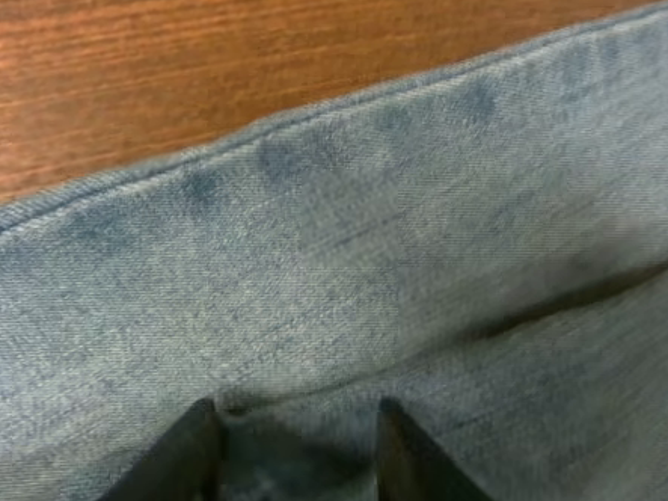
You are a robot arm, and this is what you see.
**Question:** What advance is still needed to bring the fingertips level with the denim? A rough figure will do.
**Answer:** Along the tool axis, the denim sits beyond the tool tip by 3 centimetres.

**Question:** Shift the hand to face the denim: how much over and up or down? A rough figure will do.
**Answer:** In the plane perpendicular to the gripper's axis, the tool must move to align with the denim by 4 centimetres right and 2 centimetres up.

